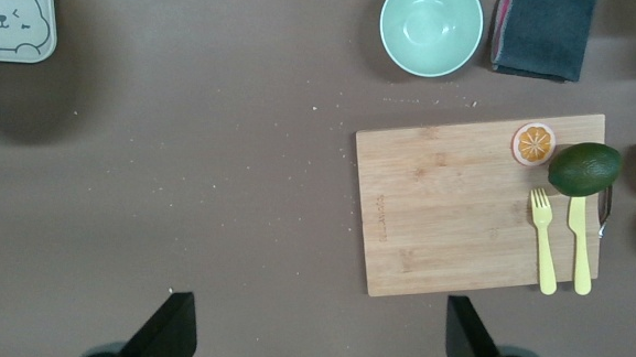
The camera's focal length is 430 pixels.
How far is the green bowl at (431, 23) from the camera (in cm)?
50.0
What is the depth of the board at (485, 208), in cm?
61.9
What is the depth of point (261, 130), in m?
0.571
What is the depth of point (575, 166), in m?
0.512
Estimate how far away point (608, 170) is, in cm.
50.5
